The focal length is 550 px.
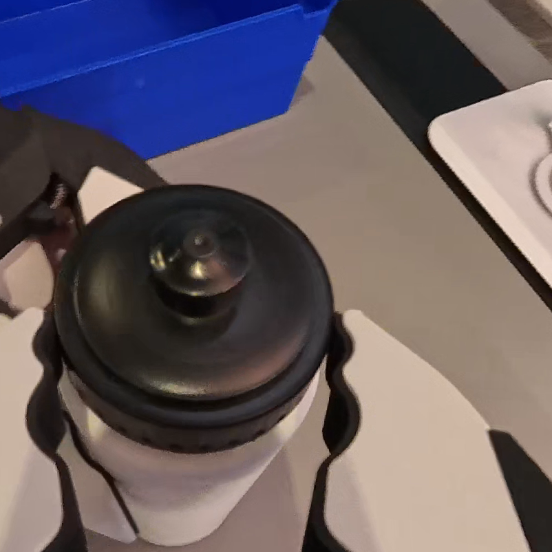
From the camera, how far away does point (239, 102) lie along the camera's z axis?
42.2 centimetres

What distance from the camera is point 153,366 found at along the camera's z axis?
0.361ft

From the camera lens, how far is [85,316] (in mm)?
114

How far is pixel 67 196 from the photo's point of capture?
0.195m

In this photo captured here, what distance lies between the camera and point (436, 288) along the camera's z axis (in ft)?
1.332

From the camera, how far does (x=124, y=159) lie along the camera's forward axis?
20.1 cm

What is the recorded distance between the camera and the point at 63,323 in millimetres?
116

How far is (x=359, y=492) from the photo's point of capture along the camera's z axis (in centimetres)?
7.9
